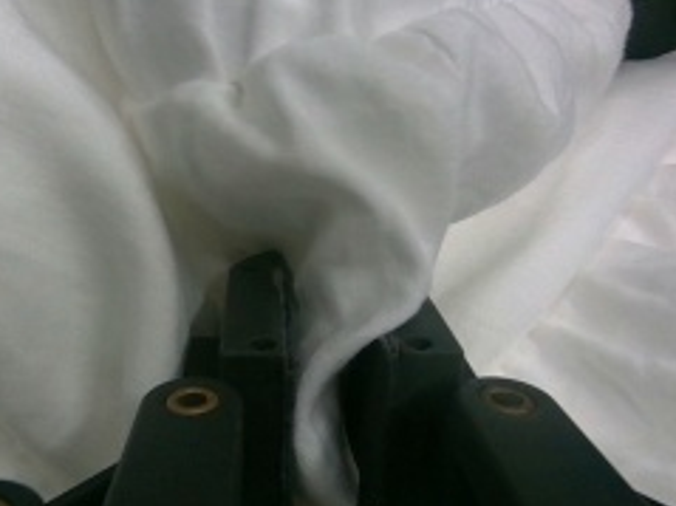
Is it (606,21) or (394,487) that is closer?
(394,487)

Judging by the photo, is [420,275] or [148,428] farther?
[420,275]

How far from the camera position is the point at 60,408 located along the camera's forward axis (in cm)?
9.2

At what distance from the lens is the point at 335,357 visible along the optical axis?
0.286 ft

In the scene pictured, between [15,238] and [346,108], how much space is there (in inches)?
2.32

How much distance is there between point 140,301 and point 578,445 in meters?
0.067

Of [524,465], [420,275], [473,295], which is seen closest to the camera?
[524,465]

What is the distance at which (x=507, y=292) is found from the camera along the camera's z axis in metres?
0.148

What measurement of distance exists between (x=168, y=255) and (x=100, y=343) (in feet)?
0.061

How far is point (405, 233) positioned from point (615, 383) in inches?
3.51

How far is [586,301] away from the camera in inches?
6.49

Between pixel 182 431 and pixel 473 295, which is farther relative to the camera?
pixel 473 295

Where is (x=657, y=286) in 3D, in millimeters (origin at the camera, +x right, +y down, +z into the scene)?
(82, 9, 170)

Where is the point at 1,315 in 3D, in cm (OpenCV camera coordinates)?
(-5.4, 1.0, 9.2)

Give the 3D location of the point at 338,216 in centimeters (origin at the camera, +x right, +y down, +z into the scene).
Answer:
(0.0, -0.6, 9.5)

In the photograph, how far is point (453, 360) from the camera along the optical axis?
8.0cm

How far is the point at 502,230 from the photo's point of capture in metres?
0.152

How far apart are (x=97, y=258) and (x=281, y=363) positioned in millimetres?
43

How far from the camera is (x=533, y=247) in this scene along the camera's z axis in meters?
0.156

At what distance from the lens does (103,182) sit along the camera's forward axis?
0.105 meters

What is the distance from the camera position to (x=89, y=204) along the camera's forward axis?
103 millimetres

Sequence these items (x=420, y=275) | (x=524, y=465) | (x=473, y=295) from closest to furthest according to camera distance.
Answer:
(x=524, y=465) → (x=420, y=275) → (x=473, y=295)

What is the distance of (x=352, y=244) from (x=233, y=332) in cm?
2.4
